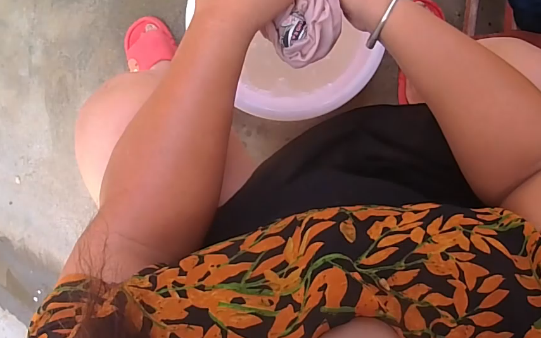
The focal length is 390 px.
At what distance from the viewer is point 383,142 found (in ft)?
1.517

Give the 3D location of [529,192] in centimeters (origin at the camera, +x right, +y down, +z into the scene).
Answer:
(19.5, 2.4, 25.0)

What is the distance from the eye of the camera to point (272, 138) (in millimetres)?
791

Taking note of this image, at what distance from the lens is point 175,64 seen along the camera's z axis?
0.963 feet

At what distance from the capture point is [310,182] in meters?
0.425

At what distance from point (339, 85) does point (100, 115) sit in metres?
0.492

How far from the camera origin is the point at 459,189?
360mm

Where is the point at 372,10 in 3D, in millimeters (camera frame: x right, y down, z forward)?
(89, -136, 310)

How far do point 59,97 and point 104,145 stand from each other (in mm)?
598

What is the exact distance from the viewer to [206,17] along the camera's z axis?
293 millimetres

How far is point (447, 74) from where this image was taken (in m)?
0.284

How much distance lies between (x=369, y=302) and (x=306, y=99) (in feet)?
1.767

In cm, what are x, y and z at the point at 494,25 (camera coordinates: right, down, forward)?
(50.9, -30.9, 73.2)

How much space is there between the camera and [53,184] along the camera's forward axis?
0.827 meters

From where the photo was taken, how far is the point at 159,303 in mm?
219

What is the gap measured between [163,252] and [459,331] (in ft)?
0.666
